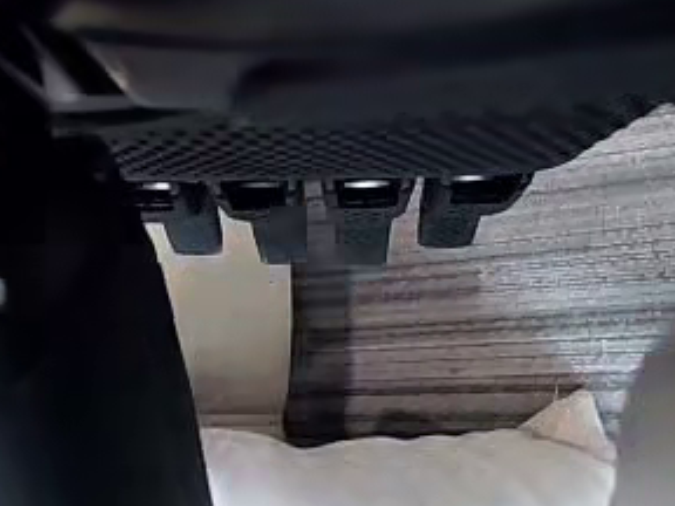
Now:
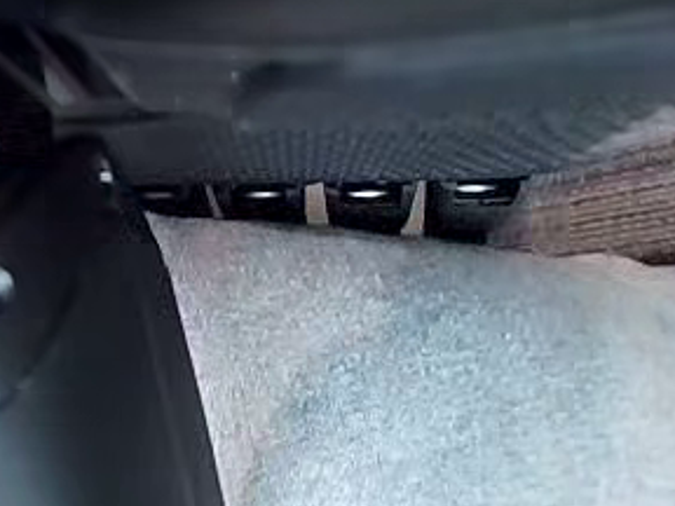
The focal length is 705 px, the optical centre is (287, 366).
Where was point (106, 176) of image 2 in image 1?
on the gripper
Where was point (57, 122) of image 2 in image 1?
on the gripper
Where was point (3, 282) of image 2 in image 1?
on the gripper
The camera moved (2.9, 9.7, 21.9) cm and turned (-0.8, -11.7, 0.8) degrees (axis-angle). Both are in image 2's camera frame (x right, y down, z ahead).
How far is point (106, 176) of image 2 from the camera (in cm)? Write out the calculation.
In image 1: it moves with the camera, so can't triangulate
Depth by eye ≈ 6.1 cm
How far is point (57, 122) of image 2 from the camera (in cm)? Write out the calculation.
In image 1: it moves with the camera, so can't triangulate
Depth by eye ≈ 6.0 cm
